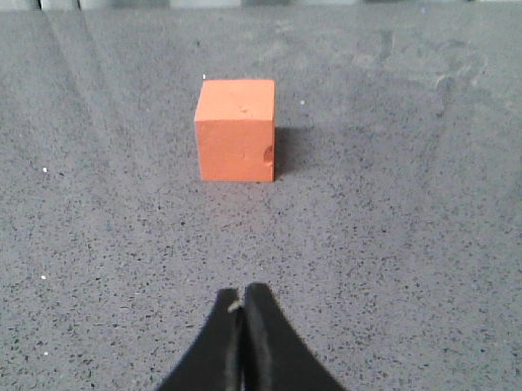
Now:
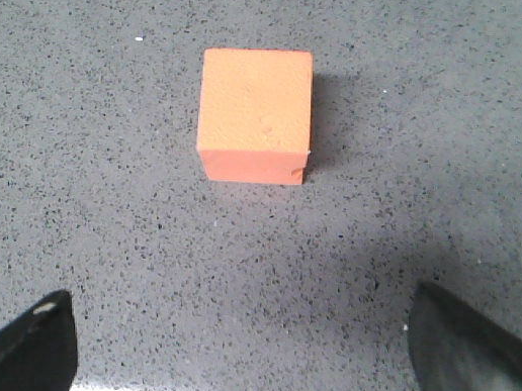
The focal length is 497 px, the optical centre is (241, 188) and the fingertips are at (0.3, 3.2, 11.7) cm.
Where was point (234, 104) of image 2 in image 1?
[221, 100]
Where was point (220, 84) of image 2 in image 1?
[212, 93]
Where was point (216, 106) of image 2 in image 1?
[209, 102]
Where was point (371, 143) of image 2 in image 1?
[325, 159]
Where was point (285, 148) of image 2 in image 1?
[256, 117]
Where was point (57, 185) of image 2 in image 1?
[81, 187]
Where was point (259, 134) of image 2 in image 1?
[238, 112]
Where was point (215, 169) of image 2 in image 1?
[207, 156]
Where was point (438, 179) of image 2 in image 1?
[377, 176]
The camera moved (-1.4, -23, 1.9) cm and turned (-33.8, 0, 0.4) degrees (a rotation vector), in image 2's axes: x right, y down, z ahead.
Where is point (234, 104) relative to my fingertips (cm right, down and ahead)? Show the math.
Match in image 1: (221, 100)
Lens distortion: small
Corrected for the turn = (221, 100) rotated by (33.8, 0, -0.4) degrees = (212, -289)
Disparity in y = -289 - 104 = -393 px
Pixels from centre = -289 - 188 = -477 px
Depth = (focal length * move down - pixels from centre * move ahead) / disparity = (497 * (-23) - (-477) * 1.9) / (-393) = (-11431 - (-906.3)) / (-393) = -10524.7 / (-393) = 26.8 cm
Right of the camera = (x - centre x) * depth / focal length = (234 - 241) * 26.8 / 497 = -0.4 cm
Down from the camera = (y - centre y) * depth / focal length = (104 - 188) * 26.8 / 497 = -4.5 cm
Offset = (right, down, depth) - fingertips = (-0.4, -4.5, 26.8) - (0.3, 3.2, 11.7) = (-0.7, -7.7, 15.1) cm
Would closing now pinch that exact spot? no
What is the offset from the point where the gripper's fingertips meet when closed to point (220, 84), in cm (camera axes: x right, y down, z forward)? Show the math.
Match in image 1: (212, 93)
Lens distortion: small
Corrected for the turn = (212, 93) rotated by (33.8, 0, -0.4) degrees = (199, -302)
Disparity in y = -302 - 84 = -386 px
Pixels from centre = -302 - 188 = -490 px
Depth = (focal length * move down - pixels from centre * move ahead) / disparity = (497 * (-23) - (-490) * 1.9) / (-386) = (-11431 - (-931)) / (-386) = -10500 / (-386) = 27.2 cm
Right of the camera = (x - centre x) * depth / focal length = (220 - 241) * 27.2 / 497 = -1.1 cm
Down from the camera = (y - centre y) * depth / focal length = (84 - 188) * 27.2 / 497 = -5.7 cm
Offset = (right, down, depth) - fingertips = (-1.1, -5.7, 27.2) - (0.3, 3.2, 11.7) = (-1.4, -8.9, 15.5) cm
Would closing now pinch that exact spot? no
